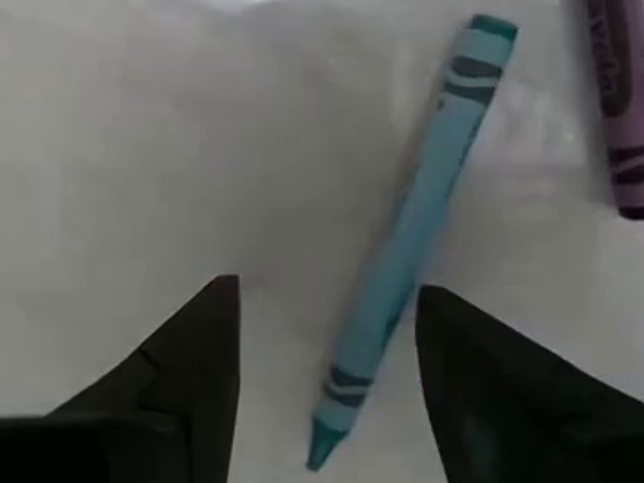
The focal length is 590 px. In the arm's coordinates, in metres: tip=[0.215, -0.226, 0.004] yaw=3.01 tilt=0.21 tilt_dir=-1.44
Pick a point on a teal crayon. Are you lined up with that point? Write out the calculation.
Teal crayon: pixel (414, 262)
Going straight down, the gripper lands at: (330, 301)
Error right in the picture ≈ 0.015 m
Error up in the picture ≈ 0.009 m
Picture right, in the arm's axes = (cos(yaw), sin(yaw)) = (cos(3.01), sin(3.01)) = (-0.991, 0.131)
Picture up, in the arm's axes = (-sin(yaw), cos(yaw)) = (-0.131, -0.991)
Move = error right × picture right + error up × picture up = 0.015 × (-0.991, 0.131) + 0.009 × (-0.131, -0.991) = (-0.016, -0.007) m
Target = tip + move = (0.215, -0.226) + (-0.016, -0.007) = (0.199, -0.233) m
Distance to move = √((-0.016)² + (-0.007)²) = 0.017 m
Lined up (within 0.02 m)? 0.017 < 0.02, so yes
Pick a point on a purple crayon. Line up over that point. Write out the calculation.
Purple crayon: pixel (617, 56)
Going straight down, the gripper lands at: (330, 301)
Error right in the picture ≈ 0.048 m
Error up in the picture ≈ 0.046 m
Picture right, in the arm's axes = (cos(yaw), sin(yaw)) = (cos(3.01), sin(3.01)) = (-0.991, 0.131)
Picture up, in the arm's axes = (-sin(yaw), cos(yaw)) = (-0.131, -0.991)
Move = error right × picture right + error up × picture up = 0.048 × (-0.991, 0.131) + 0.046 × (-0.131, -0.991) = (-0.054, -0.039) m
Target = tip + move = (0.215, -0.226) + (-0.054, -0.039) = (0.161, -0.265) m
Distance to move = √((-0.054)² + (-0.039)²) = 0.067 m
Lined up before the move (within 0.02 m)? 0.067 ≥ 0.02, so no
